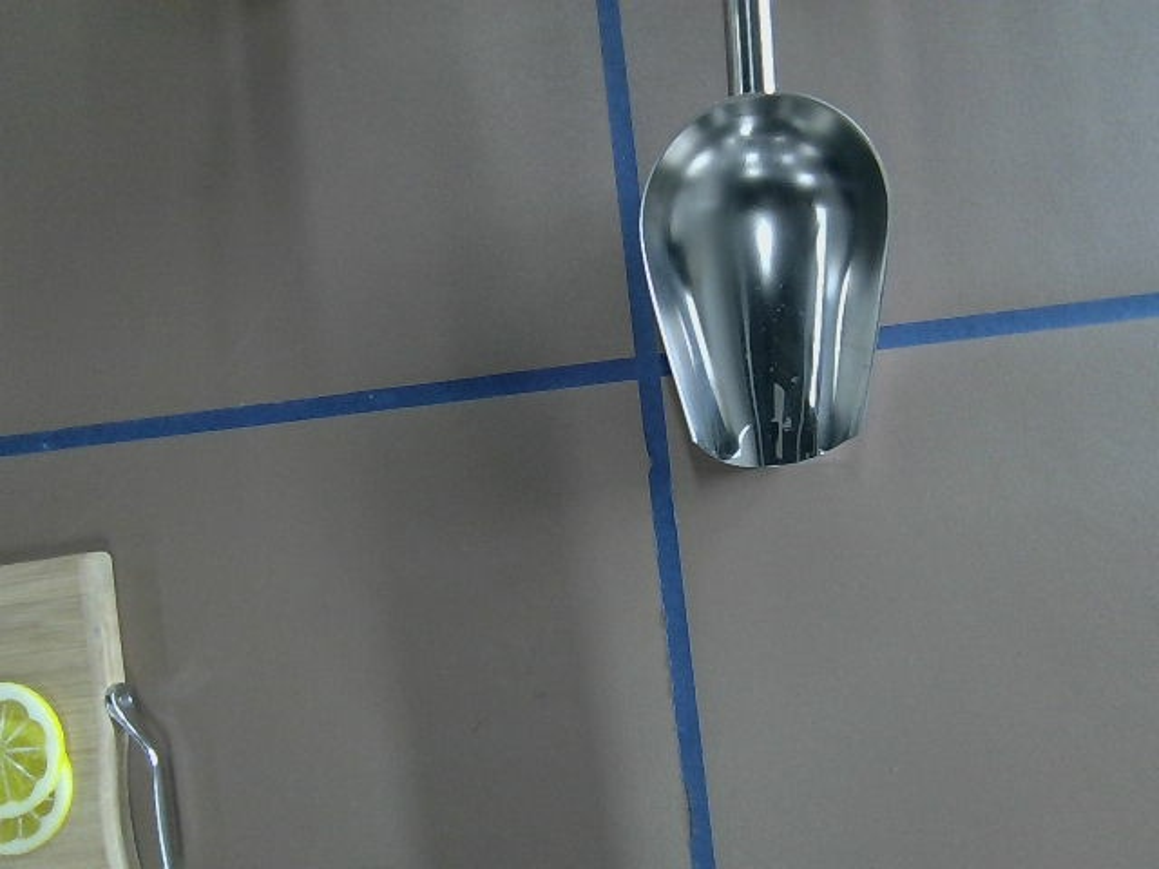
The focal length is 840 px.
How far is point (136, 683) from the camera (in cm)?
38.9
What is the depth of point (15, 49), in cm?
41.2
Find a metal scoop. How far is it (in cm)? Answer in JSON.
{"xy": [772, 270], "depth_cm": 33.1}
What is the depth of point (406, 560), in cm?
37.9
